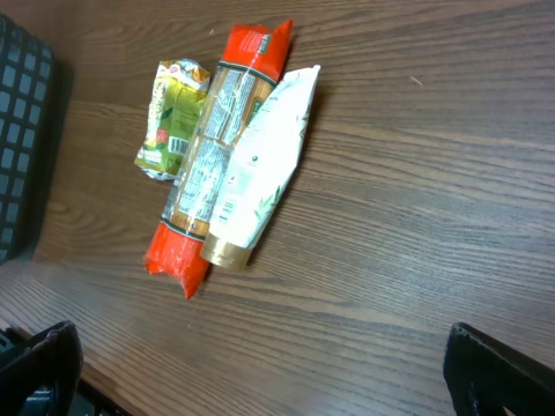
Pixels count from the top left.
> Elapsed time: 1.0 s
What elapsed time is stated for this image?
The stated elapsed time is 1.0 s.
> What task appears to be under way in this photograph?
A gripper appears to be positioned to pick up or sort household items on a wooden surface.
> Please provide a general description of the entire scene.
Several packaged items, including a small green and yellow packet, lie close together on a brown wood-grain surface. Part of a dark perforated basket is visible at the left edge, and black gripper parts appear in the lower corners. The right side of the surface is largely empty.
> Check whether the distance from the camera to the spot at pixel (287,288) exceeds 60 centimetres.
no
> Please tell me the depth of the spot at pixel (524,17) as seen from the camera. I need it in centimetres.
Estimated at 32.1 centimetres.
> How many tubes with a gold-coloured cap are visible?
One tube
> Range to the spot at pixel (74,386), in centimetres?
The camera is 9.0 centimetres from the spot at pixel (74,386).
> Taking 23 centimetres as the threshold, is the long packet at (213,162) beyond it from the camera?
yes
